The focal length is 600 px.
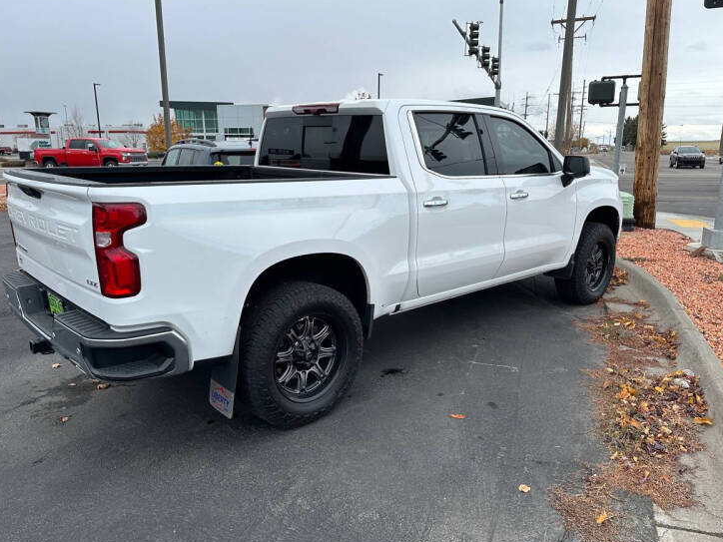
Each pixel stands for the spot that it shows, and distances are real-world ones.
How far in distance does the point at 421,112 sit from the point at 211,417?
2602 mm

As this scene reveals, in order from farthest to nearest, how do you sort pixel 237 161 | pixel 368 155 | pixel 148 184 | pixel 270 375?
pixel 237 161
pixel 368 155
pixel 270 375
pixel 148 184

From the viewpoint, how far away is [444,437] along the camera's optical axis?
3.60 meters

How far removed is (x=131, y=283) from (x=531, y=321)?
407 cm

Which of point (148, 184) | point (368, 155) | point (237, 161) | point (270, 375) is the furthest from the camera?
point (237, 161)

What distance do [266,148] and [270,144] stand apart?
0.08 meters

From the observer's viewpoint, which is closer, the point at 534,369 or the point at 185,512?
the point at 185,512

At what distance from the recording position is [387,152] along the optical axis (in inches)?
162

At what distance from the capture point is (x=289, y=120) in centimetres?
504

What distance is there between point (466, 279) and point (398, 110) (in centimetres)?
141

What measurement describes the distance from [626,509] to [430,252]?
6.72 ft

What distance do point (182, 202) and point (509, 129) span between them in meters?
3.25

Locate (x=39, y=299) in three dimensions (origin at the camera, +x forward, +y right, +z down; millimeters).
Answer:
(3638, -1961, 176)

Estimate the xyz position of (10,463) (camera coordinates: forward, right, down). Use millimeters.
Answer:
(3349, -1975, 1084)

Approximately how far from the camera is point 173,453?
3450mm

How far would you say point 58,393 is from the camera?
429cm

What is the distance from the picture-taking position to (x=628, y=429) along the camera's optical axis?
11.7 ft

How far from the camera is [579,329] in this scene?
219 inches

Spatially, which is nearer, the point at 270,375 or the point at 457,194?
the point at 270,375

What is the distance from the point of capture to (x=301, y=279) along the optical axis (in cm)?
367

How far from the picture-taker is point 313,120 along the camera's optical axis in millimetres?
4777

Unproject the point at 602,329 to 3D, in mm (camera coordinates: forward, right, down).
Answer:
(5505, 2233, 545)
